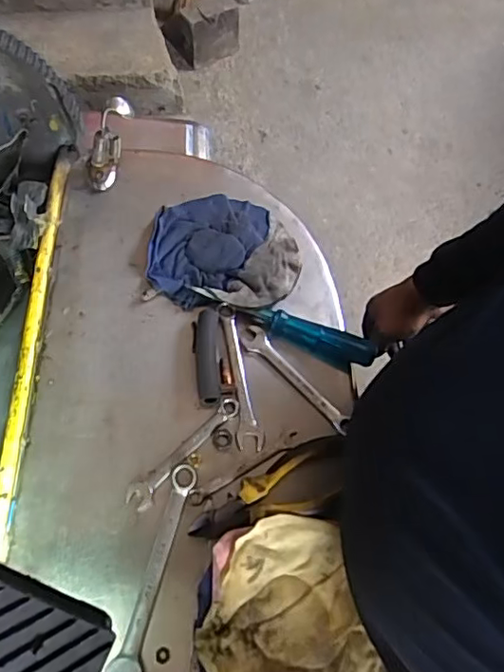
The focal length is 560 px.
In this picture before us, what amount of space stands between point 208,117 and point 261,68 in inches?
10.84

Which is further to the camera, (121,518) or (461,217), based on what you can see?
(461,217)

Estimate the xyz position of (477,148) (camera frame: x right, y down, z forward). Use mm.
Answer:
(733, -615, 1807)

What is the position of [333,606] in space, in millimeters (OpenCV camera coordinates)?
(62, 208, 484)

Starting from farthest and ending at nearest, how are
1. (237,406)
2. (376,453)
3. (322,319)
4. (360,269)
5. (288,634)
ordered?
(360,269)
(322,319)
(237,406)
(288,634)
(376,453)

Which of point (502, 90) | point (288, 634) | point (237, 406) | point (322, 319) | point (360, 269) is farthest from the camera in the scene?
point (502, 90)

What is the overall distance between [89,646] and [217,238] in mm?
394

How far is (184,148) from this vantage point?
43.64 inches

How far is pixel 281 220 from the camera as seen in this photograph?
0.647 meters

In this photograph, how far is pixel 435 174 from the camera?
175.2 centimetres

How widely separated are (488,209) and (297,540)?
1449mm

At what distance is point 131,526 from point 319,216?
129.9 centimetres

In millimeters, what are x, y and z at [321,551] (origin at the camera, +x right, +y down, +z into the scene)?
(55, 173, 496)

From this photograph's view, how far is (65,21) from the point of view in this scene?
1785 mm

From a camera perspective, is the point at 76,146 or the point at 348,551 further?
the point at 76,146

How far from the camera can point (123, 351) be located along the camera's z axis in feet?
1.856

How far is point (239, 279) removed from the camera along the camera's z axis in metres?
0.587

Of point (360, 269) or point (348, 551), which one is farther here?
point (360, 269)

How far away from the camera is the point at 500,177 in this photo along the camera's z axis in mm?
1747

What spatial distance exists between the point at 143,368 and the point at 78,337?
7.7cm

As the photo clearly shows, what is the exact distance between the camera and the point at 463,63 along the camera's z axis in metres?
1.940

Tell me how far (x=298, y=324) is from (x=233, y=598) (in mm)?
246

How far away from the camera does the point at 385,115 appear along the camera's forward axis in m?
1.851
